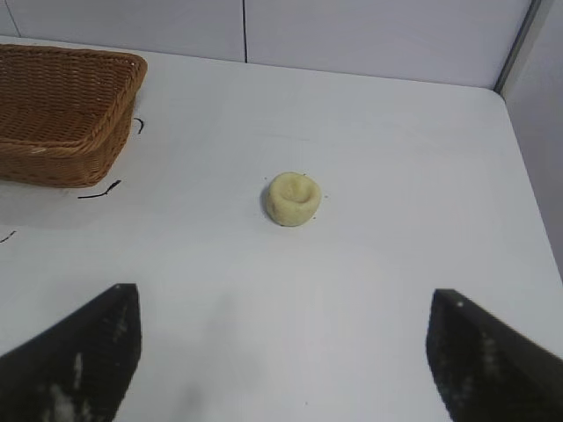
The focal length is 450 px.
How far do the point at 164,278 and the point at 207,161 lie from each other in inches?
6.72

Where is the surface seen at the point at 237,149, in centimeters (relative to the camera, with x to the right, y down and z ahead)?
(-5.9, -6.4, 56.3)

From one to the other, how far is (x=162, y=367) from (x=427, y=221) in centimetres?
30.1

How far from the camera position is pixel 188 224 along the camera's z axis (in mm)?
475

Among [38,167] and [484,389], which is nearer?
[484,389]

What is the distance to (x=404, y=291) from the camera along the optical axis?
1.393 feet

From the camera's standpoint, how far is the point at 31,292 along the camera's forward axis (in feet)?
1.353

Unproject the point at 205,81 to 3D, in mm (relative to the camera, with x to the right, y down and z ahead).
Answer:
(-117, -178, 672)

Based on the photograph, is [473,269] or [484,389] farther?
[473,269]

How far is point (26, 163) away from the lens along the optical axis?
46.1 centimetres

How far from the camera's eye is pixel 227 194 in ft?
1.661

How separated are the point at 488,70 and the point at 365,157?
27.8 cm

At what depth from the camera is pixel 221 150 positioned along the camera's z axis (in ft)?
1.841

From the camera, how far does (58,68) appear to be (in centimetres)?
56.3

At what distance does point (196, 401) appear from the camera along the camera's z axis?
0.349 m

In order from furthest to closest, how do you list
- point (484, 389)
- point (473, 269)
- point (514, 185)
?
point (514, 185), point (473, 269), point (484, 389)

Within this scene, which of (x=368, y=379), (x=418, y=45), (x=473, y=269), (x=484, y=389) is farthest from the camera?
(x=418, y=45)

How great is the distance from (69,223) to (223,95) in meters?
0.284

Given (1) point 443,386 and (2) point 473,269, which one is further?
(2) point 473,269

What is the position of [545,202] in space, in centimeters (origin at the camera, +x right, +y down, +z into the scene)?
(34.2, 0.2, 59.6)

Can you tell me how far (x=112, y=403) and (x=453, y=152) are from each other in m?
0.541

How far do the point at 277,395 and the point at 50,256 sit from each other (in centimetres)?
25.7

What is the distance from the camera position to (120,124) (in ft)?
1.718
